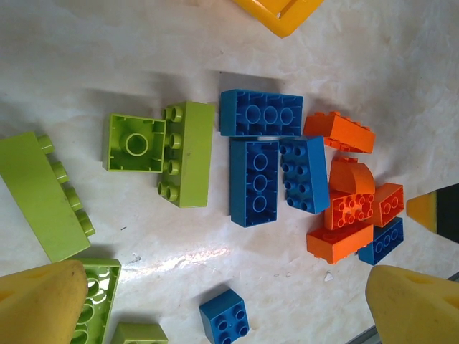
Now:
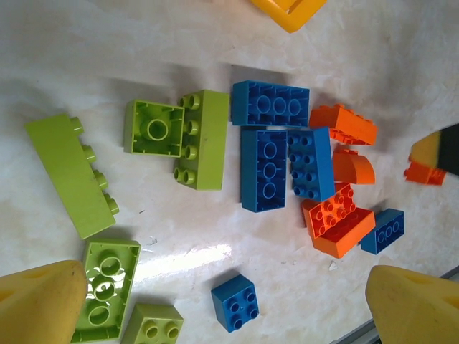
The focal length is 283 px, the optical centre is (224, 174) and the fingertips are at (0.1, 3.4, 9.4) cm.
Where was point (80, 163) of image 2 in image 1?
[48, 183]
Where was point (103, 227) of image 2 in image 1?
[77, 251]
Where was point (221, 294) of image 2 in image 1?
[209, 311]
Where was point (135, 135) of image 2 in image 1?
[113, 150]
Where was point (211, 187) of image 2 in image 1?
[194, 204]
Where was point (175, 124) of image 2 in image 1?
[157, 137]
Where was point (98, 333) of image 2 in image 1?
out of view
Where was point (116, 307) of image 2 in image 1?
[96, 329]
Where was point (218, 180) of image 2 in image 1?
[202, 197]
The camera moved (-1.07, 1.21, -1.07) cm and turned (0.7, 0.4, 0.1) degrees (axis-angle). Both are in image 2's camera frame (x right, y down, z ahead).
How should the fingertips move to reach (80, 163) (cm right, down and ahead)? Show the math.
In image 1: (48, 183)
Lens distortion: small
Without the rotation = (48, 183) rotated by (-0.7, -0.4, -0.1) degrees = (45, 187)
Shift in x = 45 - 80 = -35 px
Pixels from centre = 45 - 224 = -179 px
Depth = (focal length * move right - pixels from centre * move ahead) / shift = (283 * (-1.07) - (-179) * (-1.07)) / (-35) = (-302.81 - 191.53) / (-35) = -494.34 / (-35) = 14.1 cm
Right of the camera = (x - centre x) * depth / focal length = (80 - 224) * 14.1 / 283 = -7.2 cm
Down from the camera = (y - centre y) * depth / focal length = (163 - 174) * 14.1 / 283 = -0.5 cm
Offset = (right, down, depth) - fingertips = (-7.2, -0.5, 14.1) - (0.1, 3.4, 9.4) = (-7.3, -3.9, 4.7) cm
Would closing now pinch that exact spot? no
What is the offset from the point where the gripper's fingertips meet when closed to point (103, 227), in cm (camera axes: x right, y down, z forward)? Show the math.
In image 1: (77, 251)
Lens distortion: small
Without the rotation = (77, 251) rotated by (-0.7, -0.4, -0.1) degrees = (74, 255)
Shift in x = 74 - 103 = -29 px
Pixels from centre = 74 - 224 = -150 px
Depth = (focal length * move right - pixels from centre * move ahead) / shift = (283 * (-1.07) - (-150) * (-1.07)) / (-29) = (-302.81 - 160.5) / (-29) = -463.31 / (-29) = 16.0 cm
Right of the camera = (x - centre x) * depth / focal length = (103 - 224) * 16.0 / 283 = -6.8 cm
Down from the camera = (y - centre y) * depth / focal length = (227 - 174) * 16.0 / 283 = 3.0 cm
Offset = (right, down, depth) - fingertips = (-6.8, 3.0, 16.0) - (0.1, 3.4, 9.4) = (-6.9, -0.4, 6.6) cm
Would closing now pinch that exact spot? no
